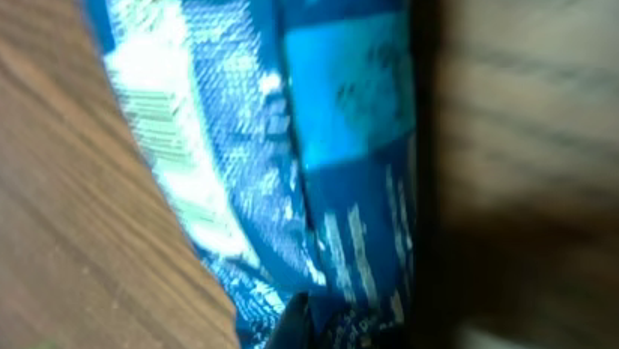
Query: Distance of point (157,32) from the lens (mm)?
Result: 70 millimetres
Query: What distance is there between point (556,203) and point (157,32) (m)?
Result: 0.065 metres
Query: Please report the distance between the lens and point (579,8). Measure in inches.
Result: 2.4 inches
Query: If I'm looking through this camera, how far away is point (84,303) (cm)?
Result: 22.1 centimetres
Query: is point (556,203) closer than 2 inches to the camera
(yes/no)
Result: No
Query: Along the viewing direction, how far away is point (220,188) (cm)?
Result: 7.6 centimetres
